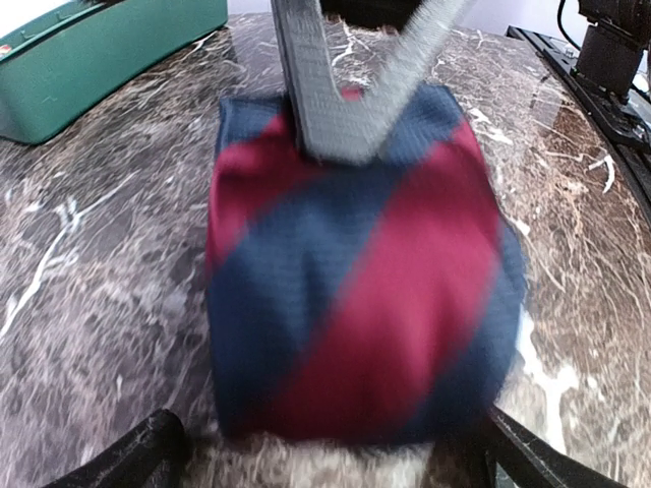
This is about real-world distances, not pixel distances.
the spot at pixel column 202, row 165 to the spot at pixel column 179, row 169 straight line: 1.4 centimetres
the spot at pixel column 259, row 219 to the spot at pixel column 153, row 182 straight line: 14.4 centimetres
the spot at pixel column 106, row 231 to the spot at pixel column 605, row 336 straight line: 23.6 centimetres
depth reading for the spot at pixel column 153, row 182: 17.4 centimetres
